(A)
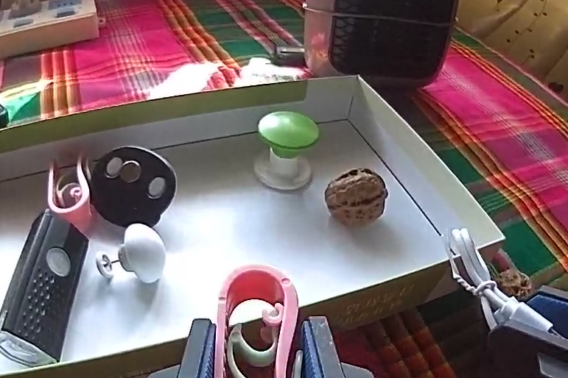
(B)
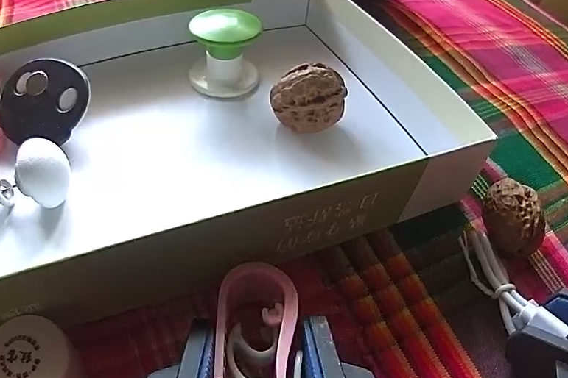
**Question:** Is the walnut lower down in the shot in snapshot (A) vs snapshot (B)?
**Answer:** yes

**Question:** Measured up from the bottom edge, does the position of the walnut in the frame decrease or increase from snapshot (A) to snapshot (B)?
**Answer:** increase

